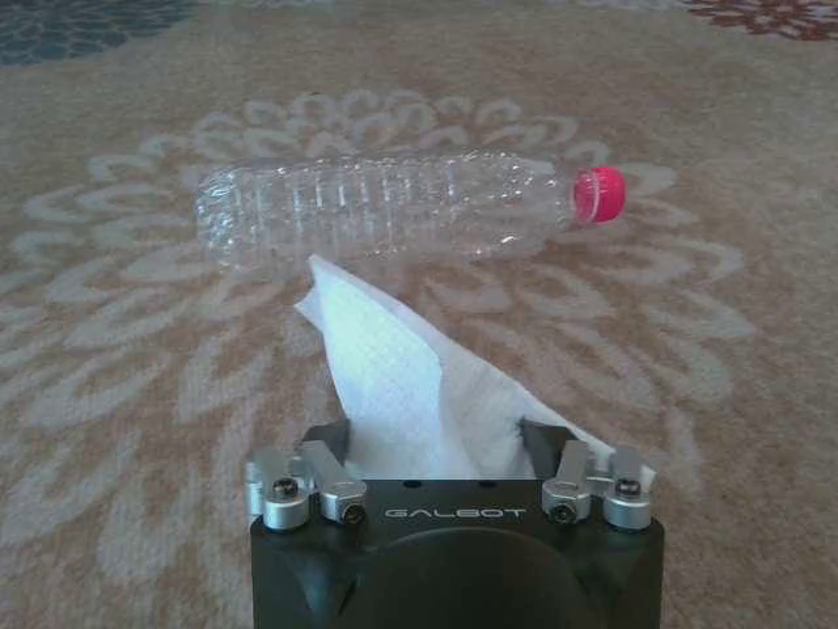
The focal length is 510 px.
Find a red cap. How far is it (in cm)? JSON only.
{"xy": [600, 186], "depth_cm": 29.1}
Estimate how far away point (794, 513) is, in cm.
19.7
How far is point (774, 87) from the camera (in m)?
0.489
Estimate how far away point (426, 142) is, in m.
0.410
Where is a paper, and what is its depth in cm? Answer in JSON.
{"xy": [435, 412], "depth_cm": 20.9}
